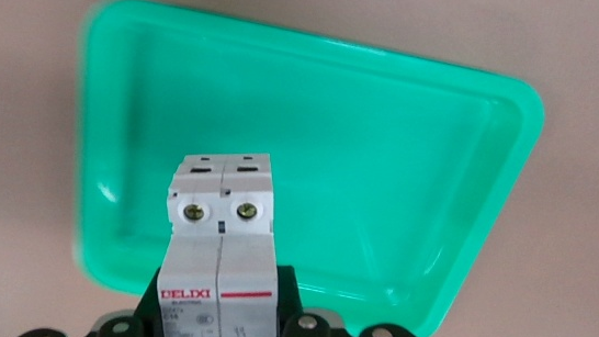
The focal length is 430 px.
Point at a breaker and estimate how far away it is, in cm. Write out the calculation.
Pixel: (217, 280)
Endpoints: (160, 276), (276, 270)
Size in the image = √((276 - 160)² + (276 - 270)²) = 116 px
Physical size ≈ 3.6 cm
Depth = focal length × physical size / size in the image = 430 × 3.6 / 116 = 13.3 cm
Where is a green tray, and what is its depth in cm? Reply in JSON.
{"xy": [399, 150], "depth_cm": 35.5}
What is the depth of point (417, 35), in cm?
31.7
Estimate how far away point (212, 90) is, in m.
0.344
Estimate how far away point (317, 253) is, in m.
0.402
